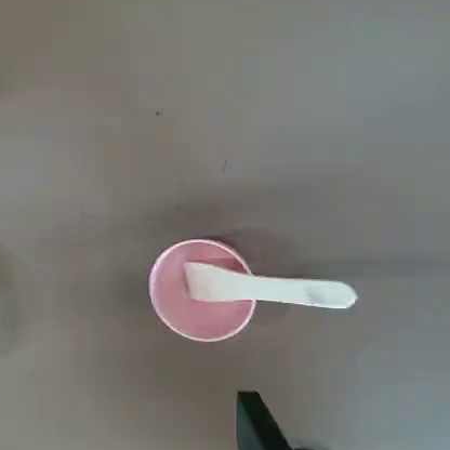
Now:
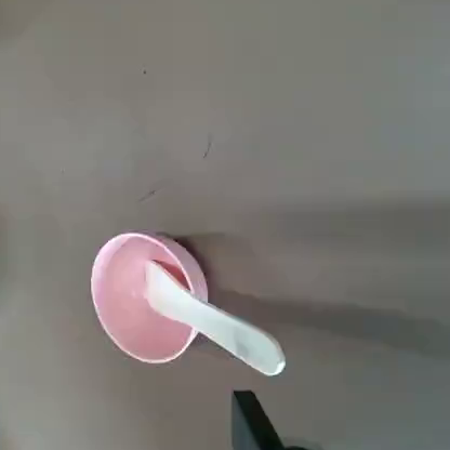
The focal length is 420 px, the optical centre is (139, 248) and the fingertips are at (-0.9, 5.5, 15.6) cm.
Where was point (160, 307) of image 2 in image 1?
[213, 295]
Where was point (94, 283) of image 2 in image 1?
[153, 290]
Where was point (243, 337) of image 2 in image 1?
[315, 290]
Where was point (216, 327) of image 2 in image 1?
[285, 290]
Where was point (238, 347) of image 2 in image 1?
[311, 298]
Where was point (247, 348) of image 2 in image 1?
[319, 297]
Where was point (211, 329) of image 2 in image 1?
[278, 294]
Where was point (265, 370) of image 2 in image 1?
[340, 306]
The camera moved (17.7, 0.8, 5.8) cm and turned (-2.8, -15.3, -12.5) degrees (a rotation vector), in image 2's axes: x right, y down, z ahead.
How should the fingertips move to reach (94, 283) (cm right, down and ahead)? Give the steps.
Match in image 1: (153, 290)
Lens distortion: small
Corrected for the turn = (153, 290) rotated by (2.8, 15.3, 12.5) degrees = (260, 285)
Parallax in x = 260 - 94 = 166 px
Pixels from centre = 260 - 139 = 121 px
Depth = (focal length * move right - pixels from centre * move ahead) / parallax = (420 * 17.7 - 121 * 5.8) / 166 = (7434 - 701.8) / 166 = 6732.2 / 166 = 40.6 cm
Right of the camera = (x - centre x) * depth / focal length = (94 - 139) * 40.6 / 420 = -4.3 cm
Down from the camera = (y - centre y) * depth / focal length = (283 - 248) * 40.6 / 420 = 3.4 cm
Offset = (right, down, depth) - fingertips = (-4.3, 3.4, 40.6) - (-0.9, 5.5, 15.6) = (-3.4, -2.1, 25.0) cm
Between the fingers? no
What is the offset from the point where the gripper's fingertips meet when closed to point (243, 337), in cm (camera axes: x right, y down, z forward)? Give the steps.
Match in image 1: (315, 290)
Lens distortion: small
Corrected for the turn = (315, 290) rotated by (2.8, 15.3, 12.5) degrees = (450, 331)
Parallax in x = 450 - 243 = 207 px
Pixels from centre = 450 - 139 = 311 px
Depth = (focal length * move right - pixels from centre * move ahead) / parallax = (420 * 17.7 - 311 * 5.8) / 207 = (7434 - 1803.8) / 207 = 5630.2 / 207 = 27.2 cm
Right of the camera = (x - centre x) * depth / focal length = (243 - 139) * 27.2 / 420 = 6.7 cm
Down from the camera = (y - centre y) * depth / focal length = (337 - 248) * 27.2 / 420 = 5.8 cm
Offset = (right, down, depth) - fingertips = (6.7, 5.8, 27.2) - (-0.9, 5.5, 15.6) = (7.6, 0.3, 11.6) cm
Between the fingers? no
